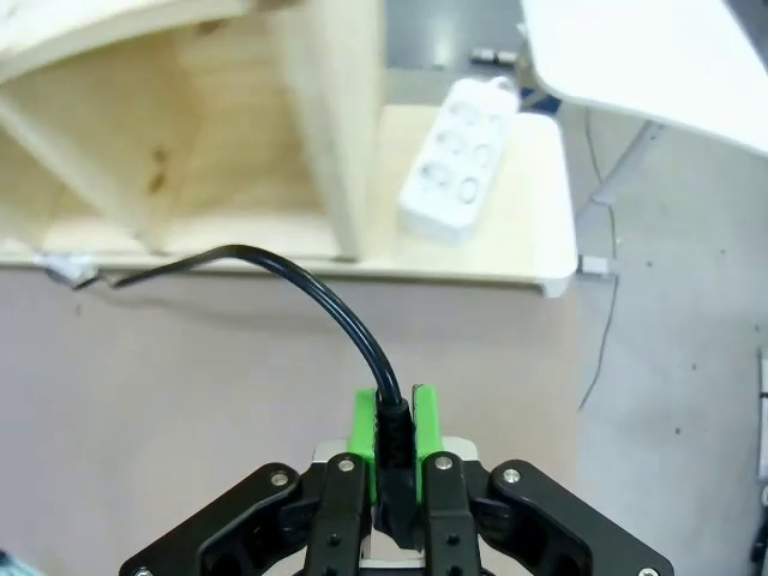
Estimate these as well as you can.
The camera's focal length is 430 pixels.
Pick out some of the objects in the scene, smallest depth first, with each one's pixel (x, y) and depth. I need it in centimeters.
- wooden shelf: [135, 133]; 31.6 cm
- white power strip: [442, 197]; 37.1 cm
- white table: [691, 65]; 56.4 cm

